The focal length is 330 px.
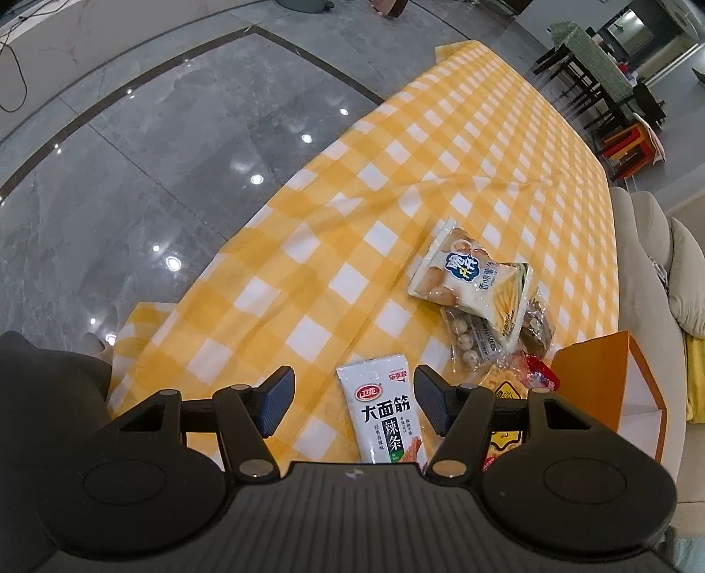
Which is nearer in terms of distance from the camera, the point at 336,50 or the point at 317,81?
the point at 317,81

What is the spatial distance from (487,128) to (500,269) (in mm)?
331

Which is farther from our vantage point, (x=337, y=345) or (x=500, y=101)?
(x=500, y=101)

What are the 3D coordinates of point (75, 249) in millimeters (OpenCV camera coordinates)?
(-611, -97, 517)

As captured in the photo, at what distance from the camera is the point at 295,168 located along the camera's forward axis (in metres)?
0.797

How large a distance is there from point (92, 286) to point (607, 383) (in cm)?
85.4

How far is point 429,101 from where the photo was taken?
17.04 inches

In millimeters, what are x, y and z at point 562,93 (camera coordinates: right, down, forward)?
(2124, -2057, 2395)

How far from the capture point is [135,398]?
7.28 inches

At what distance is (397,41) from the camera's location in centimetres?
128.2

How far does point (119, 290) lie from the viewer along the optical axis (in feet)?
1.783

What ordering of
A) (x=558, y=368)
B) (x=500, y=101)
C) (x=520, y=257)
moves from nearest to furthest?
(x=558, y=368) → (x=520, y=257) → (x=500, y=101)

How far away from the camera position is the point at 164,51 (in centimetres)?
74.9

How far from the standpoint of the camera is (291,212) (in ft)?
0.916

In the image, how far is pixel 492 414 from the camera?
82 mm

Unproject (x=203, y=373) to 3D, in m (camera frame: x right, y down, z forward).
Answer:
(-0.107, 0.056, 0.209)

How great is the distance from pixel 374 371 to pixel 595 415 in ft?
0.766

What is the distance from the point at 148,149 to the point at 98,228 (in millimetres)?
243

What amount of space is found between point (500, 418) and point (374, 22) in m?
1.897

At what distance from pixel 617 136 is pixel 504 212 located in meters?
2.785

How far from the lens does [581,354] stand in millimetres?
322

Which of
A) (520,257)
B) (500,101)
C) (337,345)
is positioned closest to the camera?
(337,345)

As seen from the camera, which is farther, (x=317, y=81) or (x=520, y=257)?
(x=317, y=81)
